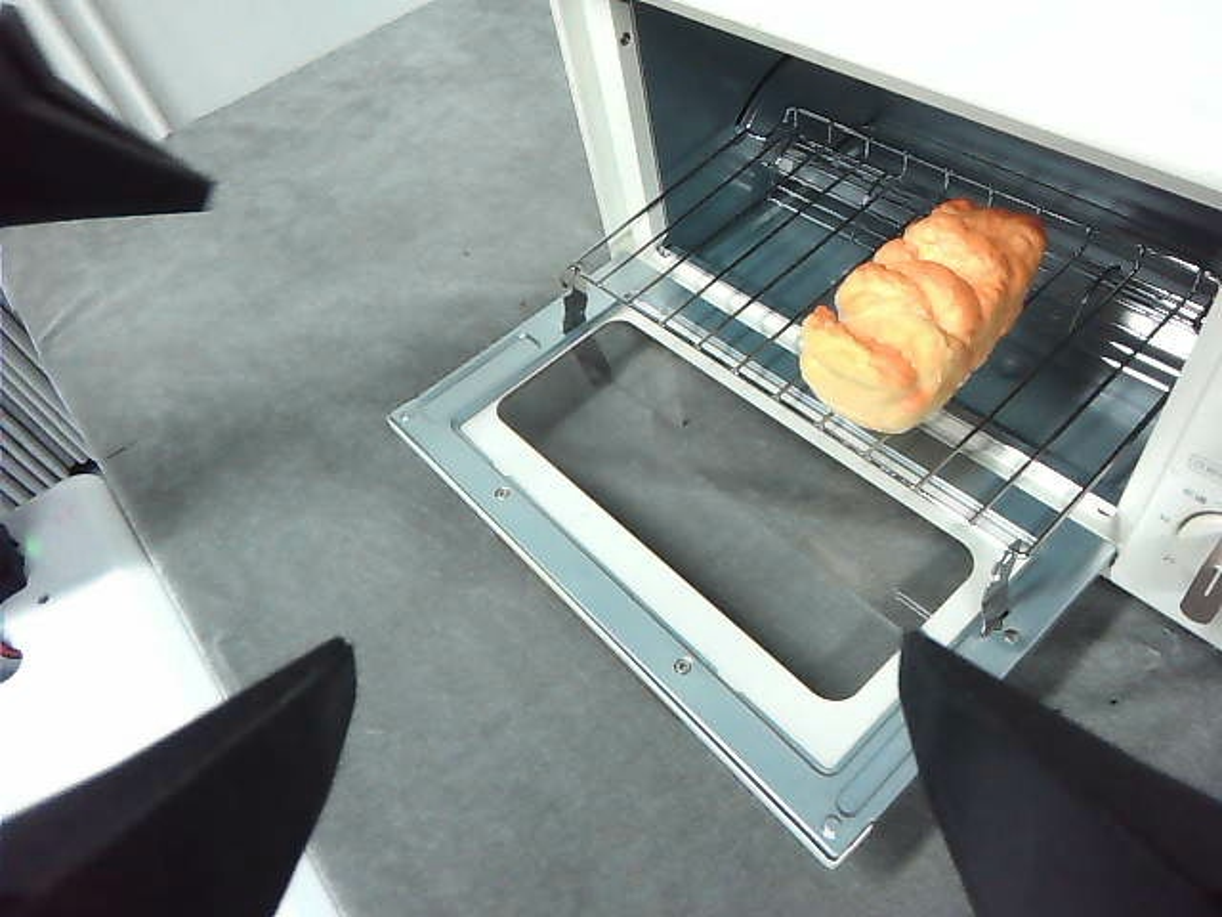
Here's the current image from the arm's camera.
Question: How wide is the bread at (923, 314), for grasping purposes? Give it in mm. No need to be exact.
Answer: 59 mm wide.

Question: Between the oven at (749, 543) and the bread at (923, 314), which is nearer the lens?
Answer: The bread is in front.

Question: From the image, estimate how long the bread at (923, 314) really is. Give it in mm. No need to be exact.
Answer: I'd guess 104 mm.

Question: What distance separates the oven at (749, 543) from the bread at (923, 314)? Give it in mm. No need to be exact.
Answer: Approximately 139 mm.

